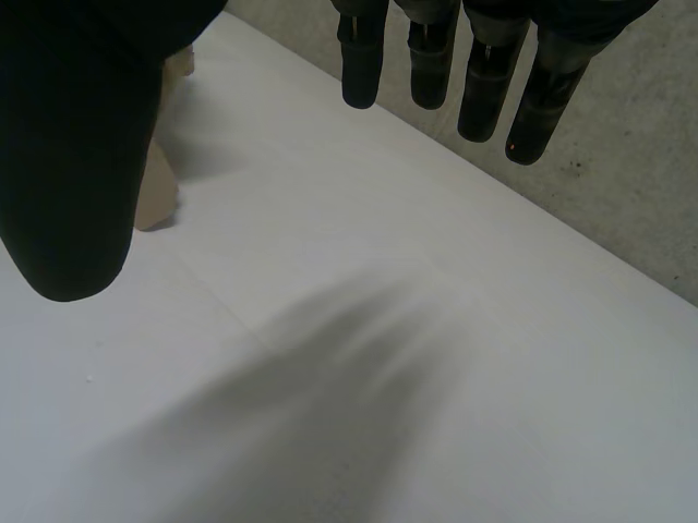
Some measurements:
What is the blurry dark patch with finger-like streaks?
The hand's shadow
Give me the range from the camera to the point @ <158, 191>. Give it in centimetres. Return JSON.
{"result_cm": 36.4}
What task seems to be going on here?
Unclear; the hand is just hovering
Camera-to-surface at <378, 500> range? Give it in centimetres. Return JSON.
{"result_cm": 27.2}
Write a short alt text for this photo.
Dark robotic fingers hang over a mostly bare white surface, with a tan object partly hidden at the left.
